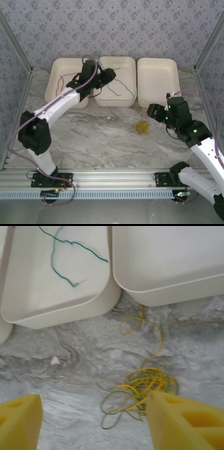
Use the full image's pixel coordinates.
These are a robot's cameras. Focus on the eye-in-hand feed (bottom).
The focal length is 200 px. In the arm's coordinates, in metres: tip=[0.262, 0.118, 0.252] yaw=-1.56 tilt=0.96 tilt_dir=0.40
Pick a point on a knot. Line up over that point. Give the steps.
Knot: pixel (145, 387)
Where the gripper would land: (176, 408)
Gap right in the image ≈ -0.037 m
Gap up in the image ≈ 0.030 m
Image right, in the arm's axes = (cos(yaw), sin(yaw)) = (cos(-1.56), sin(-1.56)) = (0.011, -1.000)
Image up, in the arm's axes = (-sin(yaw), cos(yaw)) = (1.000, 0.011)
Move = gap right × image right + gap up × image up = -0.037 × (0.011, -1.000) + 0.030 × (1.000, 0.011) = (0.030, 0.037) m
Goal = tip + move = (0.262, 0.118) + (0.030, 0.037) = (0.292, 0.155) m
Distance to move = √(0.030² + 0.037²) = 0.048 m
Already lined up (within 0.02 m)? 0.048 ≥ 0.02, so no
